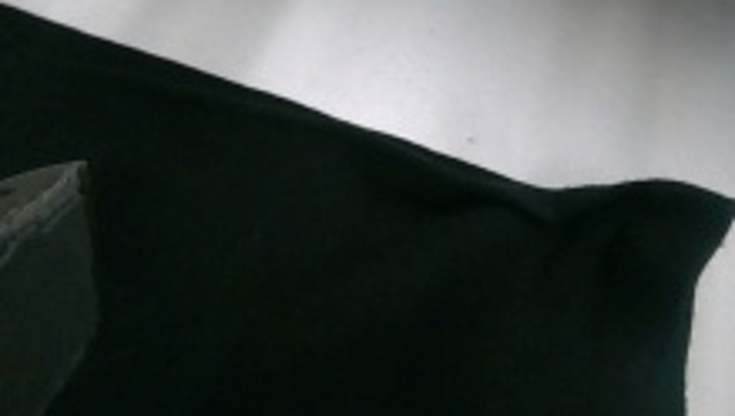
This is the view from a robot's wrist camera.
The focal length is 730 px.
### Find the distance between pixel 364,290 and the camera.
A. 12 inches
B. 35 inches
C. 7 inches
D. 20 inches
C. 7 inches

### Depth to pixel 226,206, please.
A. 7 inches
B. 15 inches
A. 7 inches

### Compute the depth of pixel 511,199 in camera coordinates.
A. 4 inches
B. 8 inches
B. 8 inches

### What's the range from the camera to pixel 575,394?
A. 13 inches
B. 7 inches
B. 7 inches

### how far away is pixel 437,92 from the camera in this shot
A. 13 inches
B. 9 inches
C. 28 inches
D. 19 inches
B. 9 inches

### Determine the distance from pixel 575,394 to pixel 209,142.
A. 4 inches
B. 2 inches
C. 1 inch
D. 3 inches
A. 4 inches

